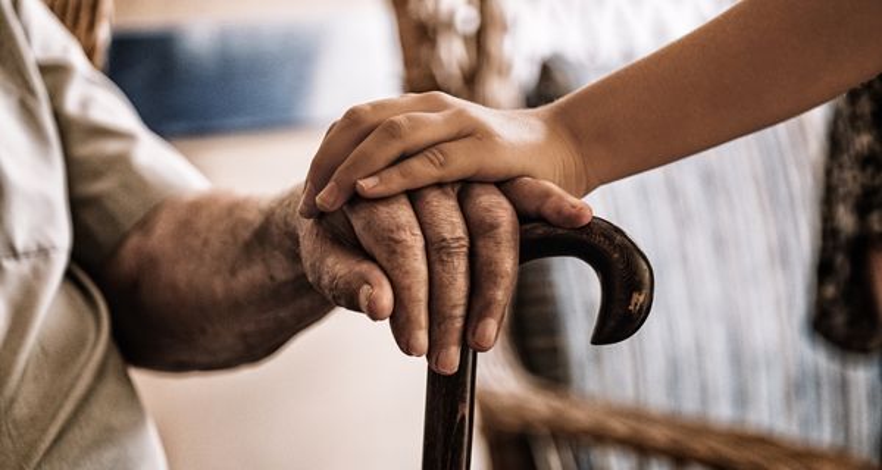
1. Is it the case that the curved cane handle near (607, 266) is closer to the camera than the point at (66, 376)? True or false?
True
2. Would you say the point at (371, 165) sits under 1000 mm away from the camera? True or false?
True
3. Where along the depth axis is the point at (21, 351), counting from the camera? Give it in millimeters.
Close to 853 mm.
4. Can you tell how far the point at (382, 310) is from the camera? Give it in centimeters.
About 69.8 cm from the camera.
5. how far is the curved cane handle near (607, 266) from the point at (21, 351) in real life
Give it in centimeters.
Around 33.4 cm.
